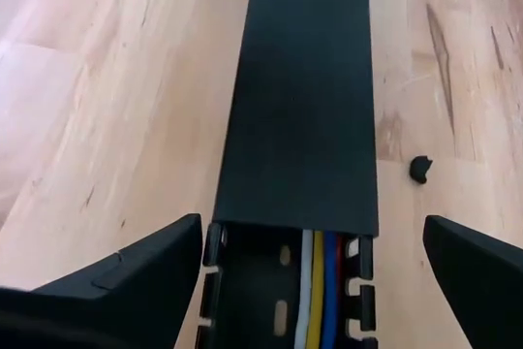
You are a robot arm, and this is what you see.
Quick one: fingertip distance to the flat black lid? Tell me briefly.

Looks like 4.4 cm.

What is the remaining forward travel for the fingers to reach the small black scrap? Tell me briefly.

5.4 cm from the fingertips.

how far is the small black scrap off the gripper line vertically in the hand cam
Answer in a sentence.

Offset is 0.6 cm up.

For the next grasp on the small black scrap, shift left or shift right? Tell me briefly.

Easy: right.

